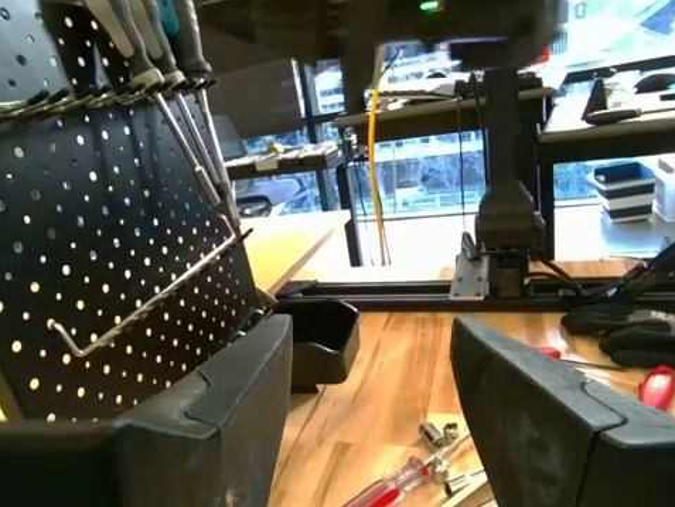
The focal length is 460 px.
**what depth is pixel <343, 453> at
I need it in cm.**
The camera is 46.1 centimeters from pixel <343, 453>.

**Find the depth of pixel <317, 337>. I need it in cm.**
Approximately 58.2 centimeters.

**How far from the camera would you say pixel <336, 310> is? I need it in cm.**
Roughly 56.6 centimeters.

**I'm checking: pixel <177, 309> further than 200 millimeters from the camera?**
yes

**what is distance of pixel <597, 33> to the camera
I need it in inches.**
Somewhere near 124.7 inches.

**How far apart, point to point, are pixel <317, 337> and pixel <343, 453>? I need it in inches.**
That's roughly 6.2 inches.

